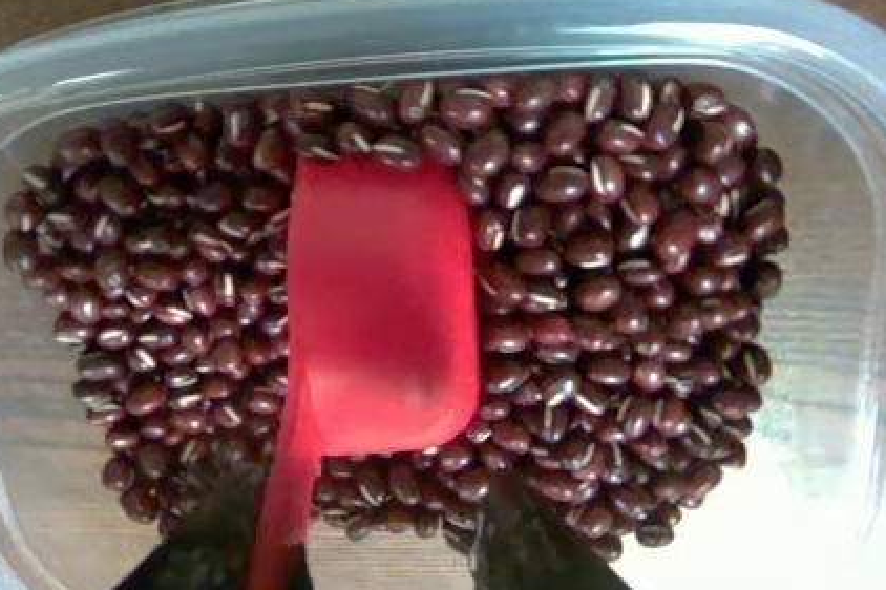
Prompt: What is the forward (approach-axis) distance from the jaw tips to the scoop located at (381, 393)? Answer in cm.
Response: Approx. 1.3 centimetres.

